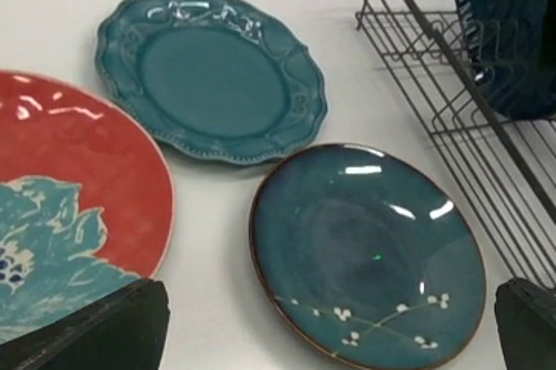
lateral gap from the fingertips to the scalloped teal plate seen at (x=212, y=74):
121 millimetres to the left
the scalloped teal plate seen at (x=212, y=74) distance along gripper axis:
365 millimetres
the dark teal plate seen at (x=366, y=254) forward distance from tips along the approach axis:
218 millimetres
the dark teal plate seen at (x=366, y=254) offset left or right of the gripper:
17 millimetres to the right
